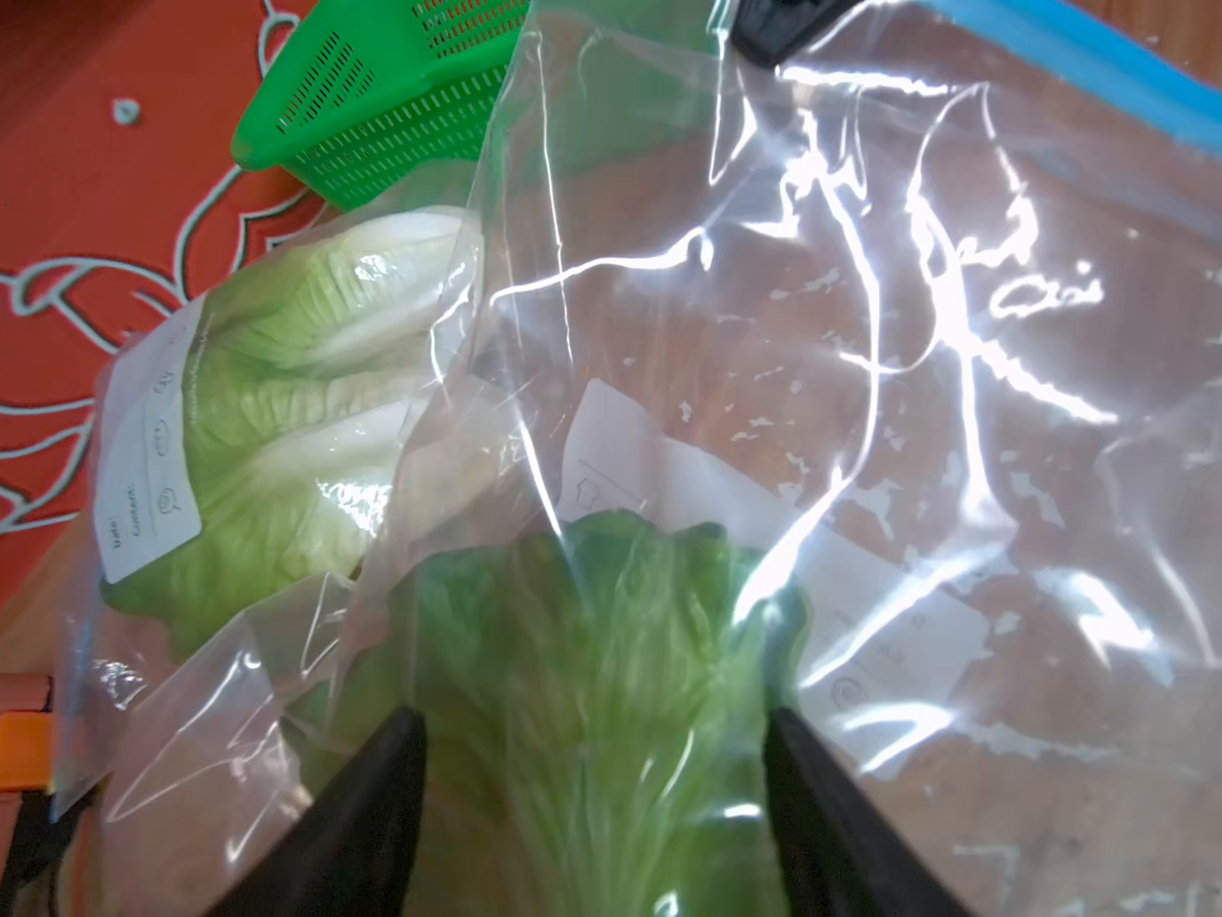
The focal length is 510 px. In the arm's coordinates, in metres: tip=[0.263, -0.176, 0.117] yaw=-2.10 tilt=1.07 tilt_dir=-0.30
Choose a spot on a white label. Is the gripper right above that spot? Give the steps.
White label: pixel (148, 520)
Where the gripper would land: (713, 755)
Gap right in the image: about -0.195 m
Gap up in the image: about 0.075 m
Image right, in the arm's axes = (cos(yaw), sin(yaw)) = (cos(-2.10), sin(-2.10)) = (-0.505, -0.863)
Image up, in the arm's axes = (-sin(yaw), cos(yaw)) = (0.863, -0.505)
Move = gap right * image right + gap up * image up = -0.195 * (-0.505, -0.863) + 0.075 * (0.863, -0.505) = (0.163, 0.130) m
Goal = tip + move = (0.263, -0.176) + (0.163, 0.130) = (0.426, -0.046) m
Length of the move = sqrt(0.163^2 + 0.130^2) = 0.208 m
Lined up (within 0.02 m)? 0.208 >= 0.02, so no
